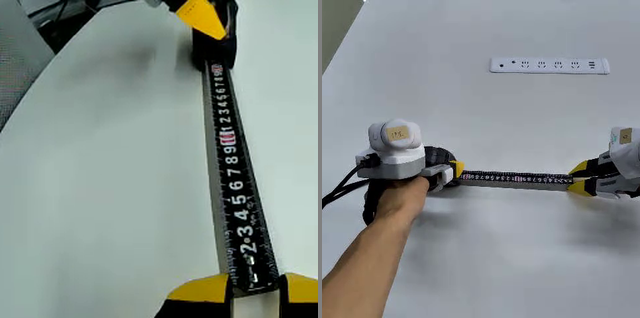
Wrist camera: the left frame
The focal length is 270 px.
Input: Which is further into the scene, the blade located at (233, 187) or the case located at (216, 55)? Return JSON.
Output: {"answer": "case"}
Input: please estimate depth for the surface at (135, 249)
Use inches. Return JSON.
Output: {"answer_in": 6.0}
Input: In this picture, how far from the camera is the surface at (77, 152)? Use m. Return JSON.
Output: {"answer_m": 0.219}
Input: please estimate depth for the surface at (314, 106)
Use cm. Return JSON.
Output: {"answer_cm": 19.6}
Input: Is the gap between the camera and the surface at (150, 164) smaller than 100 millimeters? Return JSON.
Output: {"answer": false}
